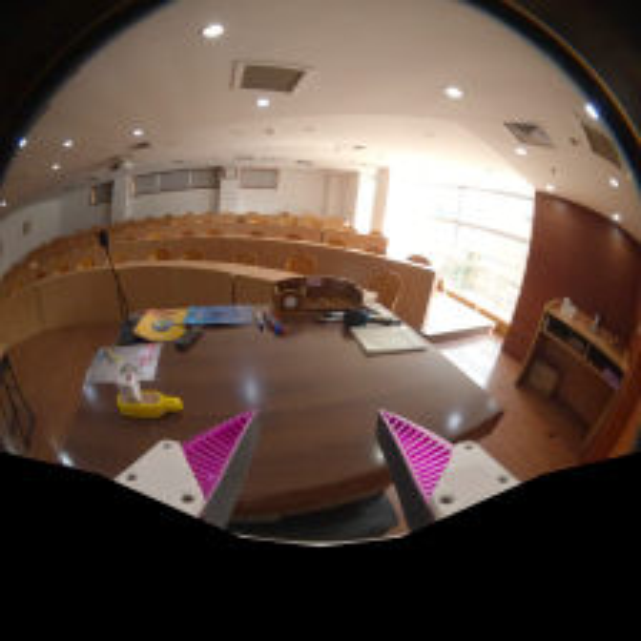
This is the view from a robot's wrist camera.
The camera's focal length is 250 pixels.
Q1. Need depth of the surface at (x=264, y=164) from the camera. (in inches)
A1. 218.0 in.

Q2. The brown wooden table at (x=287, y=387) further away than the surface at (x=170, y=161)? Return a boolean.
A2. False

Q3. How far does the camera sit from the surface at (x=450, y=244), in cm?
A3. 465.8 cm.

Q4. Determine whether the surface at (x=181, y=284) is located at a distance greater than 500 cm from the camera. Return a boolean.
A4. False

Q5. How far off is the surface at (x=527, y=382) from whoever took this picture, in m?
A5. 2.358 m.

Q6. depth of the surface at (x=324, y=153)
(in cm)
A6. 412.2 cm.

